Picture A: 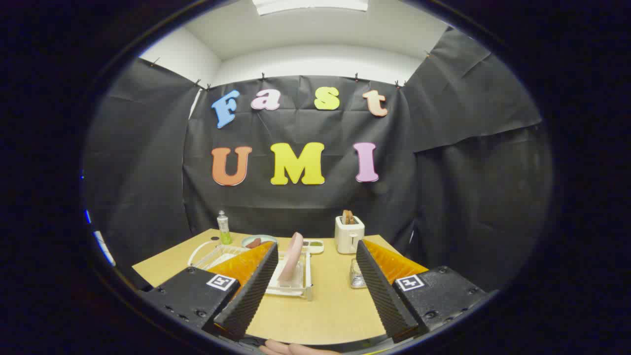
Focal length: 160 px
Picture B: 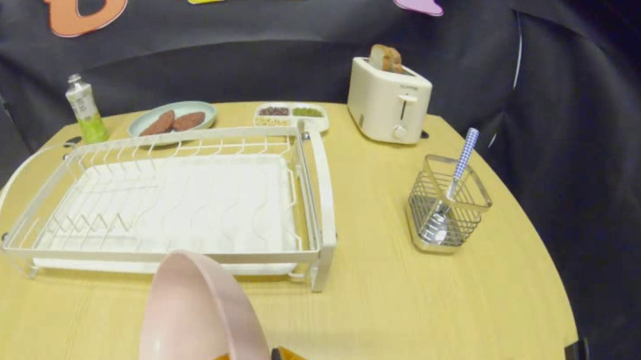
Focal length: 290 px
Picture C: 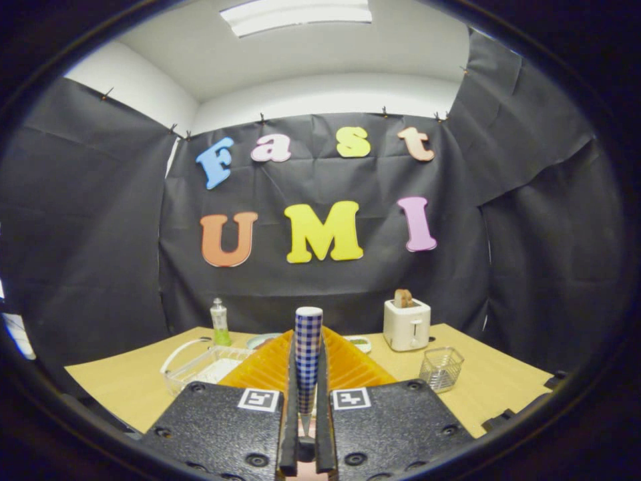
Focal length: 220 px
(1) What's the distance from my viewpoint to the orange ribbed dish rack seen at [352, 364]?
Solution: 8.5 cm
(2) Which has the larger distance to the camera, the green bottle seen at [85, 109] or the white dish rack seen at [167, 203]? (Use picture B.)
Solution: The green bottle
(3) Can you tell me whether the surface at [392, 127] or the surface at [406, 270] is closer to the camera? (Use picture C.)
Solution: The surface at [406, 270]
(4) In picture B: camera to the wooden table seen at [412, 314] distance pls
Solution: 27.7 cm
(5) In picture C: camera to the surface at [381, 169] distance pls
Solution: 103.4 cm
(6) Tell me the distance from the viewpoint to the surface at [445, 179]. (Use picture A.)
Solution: 70.1 cm
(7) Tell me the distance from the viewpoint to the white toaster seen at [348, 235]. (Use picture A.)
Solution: 67.5 cm
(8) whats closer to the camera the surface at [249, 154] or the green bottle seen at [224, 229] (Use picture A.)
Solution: The green bottle seen at [224, 229]
